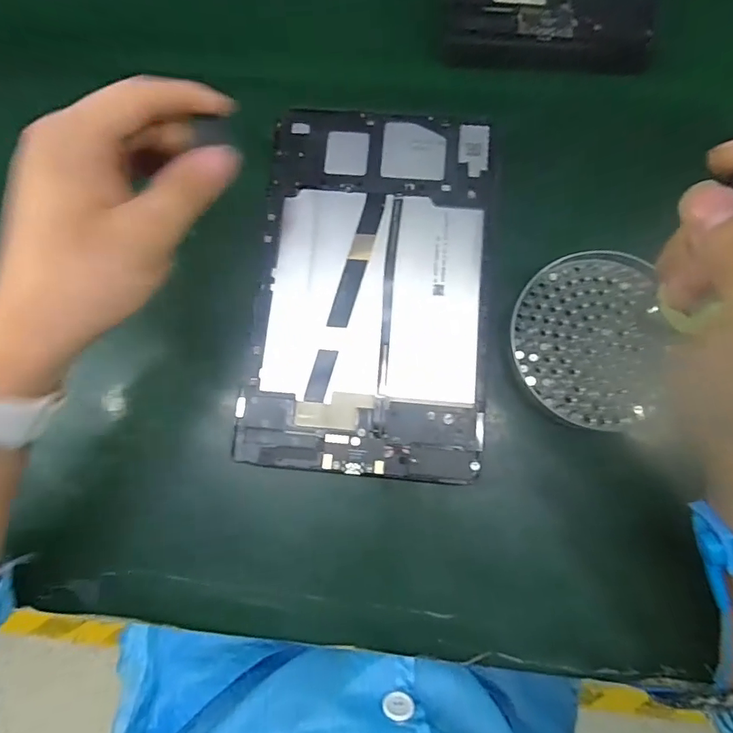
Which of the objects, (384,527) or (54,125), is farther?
(384,527)

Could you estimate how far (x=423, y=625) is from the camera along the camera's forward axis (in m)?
0.29

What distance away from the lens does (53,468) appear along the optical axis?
0.30 m

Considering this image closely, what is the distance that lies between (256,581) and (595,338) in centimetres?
27.0

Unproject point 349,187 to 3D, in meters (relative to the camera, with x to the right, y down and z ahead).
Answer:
(-0.011, -0.120, 0.318)

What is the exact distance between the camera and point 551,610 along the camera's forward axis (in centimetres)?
29.9

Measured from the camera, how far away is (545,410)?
300mm

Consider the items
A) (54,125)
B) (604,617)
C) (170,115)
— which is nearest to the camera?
(54,125)

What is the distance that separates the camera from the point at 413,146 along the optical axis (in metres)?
0.32

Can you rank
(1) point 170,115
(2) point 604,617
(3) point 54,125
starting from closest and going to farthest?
(3) point 54,125 → (1) point 170,115 → (2) point 604,617

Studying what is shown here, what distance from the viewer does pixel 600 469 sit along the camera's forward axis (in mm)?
316

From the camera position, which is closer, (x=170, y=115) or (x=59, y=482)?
(x=170, y=115)

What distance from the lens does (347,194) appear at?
12.48 inches

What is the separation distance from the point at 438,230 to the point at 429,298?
47 mm

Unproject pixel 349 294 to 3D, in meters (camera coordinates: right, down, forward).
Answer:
(-0.011, -0.047, 0.307)

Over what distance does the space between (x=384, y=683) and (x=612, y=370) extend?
0.848ft

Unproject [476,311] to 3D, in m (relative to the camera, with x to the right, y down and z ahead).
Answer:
(0.070, -0.035, 0.303)

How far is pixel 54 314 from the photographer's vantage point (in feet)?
0.70

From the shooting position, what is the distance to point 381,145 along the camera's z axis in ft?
1.06

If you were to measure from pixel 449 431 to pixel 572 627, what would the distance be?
145 millimetres

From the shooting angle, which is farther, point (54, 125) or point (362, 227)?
point (362, 227)

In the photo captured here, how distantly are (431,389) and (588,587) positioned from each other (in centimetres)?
16.3

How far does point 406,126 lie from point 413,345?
5.96 inches
